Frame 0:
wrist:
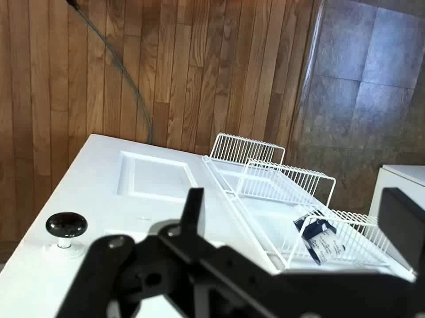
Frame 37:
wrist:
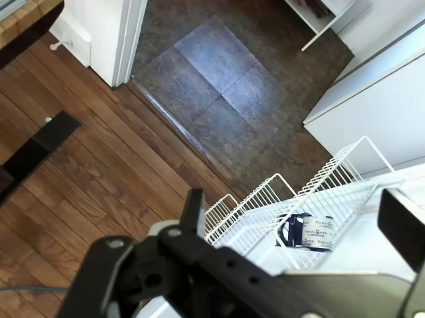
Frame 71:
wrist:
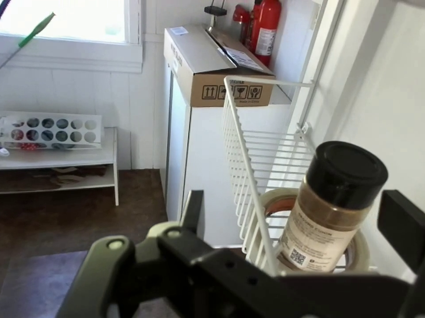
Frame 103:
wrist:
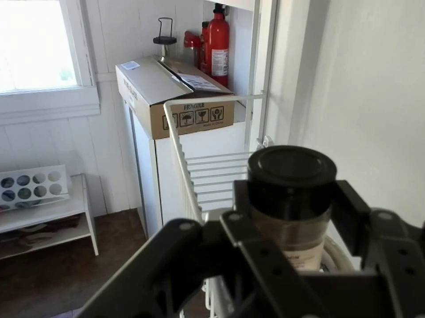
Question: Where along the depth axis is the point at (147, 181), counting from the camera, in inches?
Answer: 46.7 inches.

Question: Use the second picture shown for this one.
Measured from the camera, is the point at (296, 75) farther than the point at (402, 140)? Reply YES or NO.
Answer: YES.

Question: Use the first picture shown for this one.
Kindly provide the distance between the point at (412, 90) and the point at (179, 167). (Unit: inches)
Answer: 44.3 inches.

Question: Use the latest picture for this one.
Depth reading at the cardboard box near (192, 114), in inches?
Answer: 37.6 inches.

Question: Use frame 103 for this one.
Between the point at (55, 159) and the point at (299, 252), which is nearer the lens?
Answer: The point at (299, 252).

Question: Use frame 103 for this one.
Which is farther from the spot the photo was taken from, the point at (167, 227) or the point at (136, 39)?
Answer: The point at (136, 39).

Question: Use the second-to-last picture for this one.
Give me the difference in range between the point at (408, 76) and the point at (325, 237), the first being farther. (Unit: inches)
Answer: 1.9 inches.

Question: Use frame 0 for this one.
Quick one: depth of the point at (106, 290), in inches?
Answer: 3.5 inches.

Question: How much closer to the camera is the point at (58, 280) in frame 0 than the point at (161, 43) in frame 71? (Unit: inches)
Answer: 40.4 inches.

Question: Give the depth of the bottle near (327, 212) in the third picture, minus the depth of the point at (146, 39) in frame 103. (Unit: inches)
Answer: -45.1 inches.

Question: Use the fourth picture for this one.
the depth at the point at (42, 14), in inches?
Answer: 48.3 inches.

